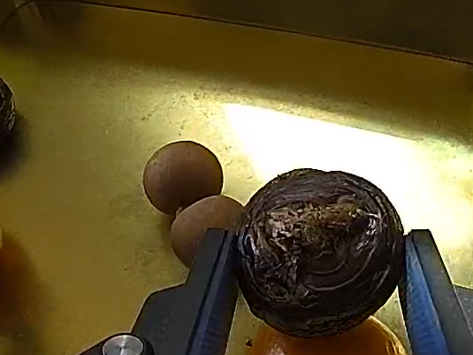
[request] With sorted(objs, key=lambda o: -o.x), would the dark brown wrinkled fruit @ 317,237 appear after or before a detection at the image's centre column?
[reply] before
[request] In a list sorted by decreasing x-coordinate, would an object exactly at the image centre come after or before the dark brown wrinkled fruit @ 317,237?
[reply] after
